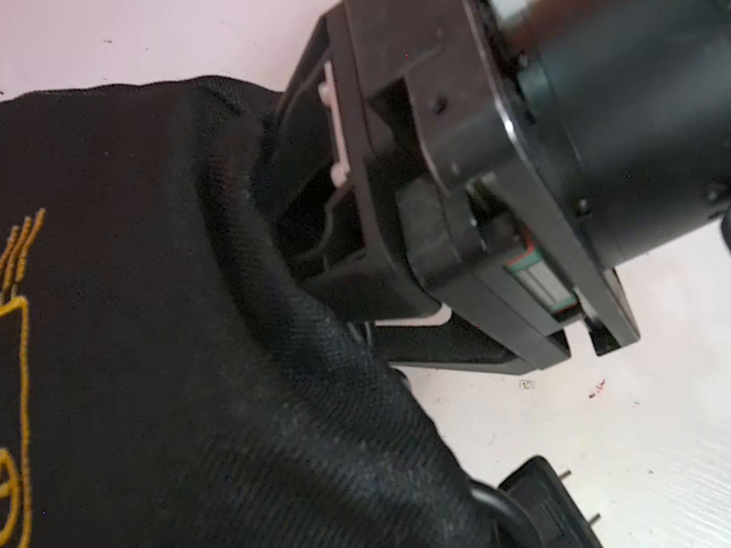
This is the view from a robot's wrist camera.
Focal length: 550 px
Prompt: Check whether the spot at pixel x=383, y=285 lies at a greater depth than the spot at pixel x=213, y=256. (yes/no)
Response: no

Prompt: i need the depth for the spot at pixel x=324, y=425
Answer in inches.
Response: 3.9 in

Prompt: I want to know how far the spot at pixel x=629, y=106 is from the camera. Answer in inches.
Response: 3.7 in

Prompt: Estimate depth: the spot at pixel x=39, y=223. Answer in inches.
Response: 6.0 in

Prompt: Camera distance of the spot at pixel x=473, y=95 in inches?
Response: 3.2 in

Prompt: Give me the direct distance from the spot at pixel x=383, y=285 to the spot at pixel x=324, y=425. Answer in inches.
Response: 1.0 in

